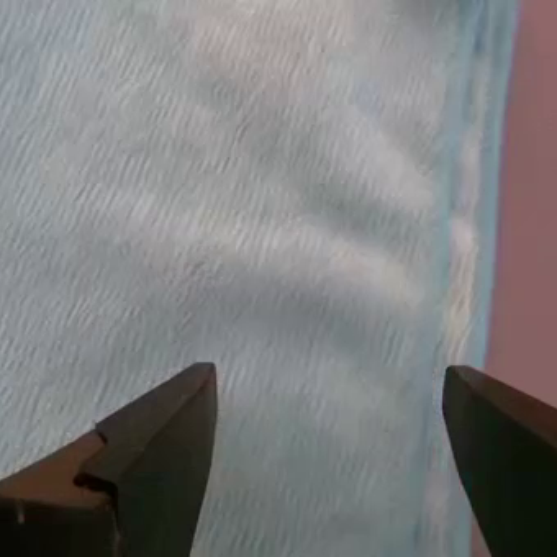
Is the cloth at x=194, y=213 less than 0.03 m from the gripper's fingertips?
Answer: no
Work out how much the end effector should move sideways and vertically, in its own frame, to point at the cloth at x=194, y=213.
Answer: left by 0.034 m; up by 0.025 m
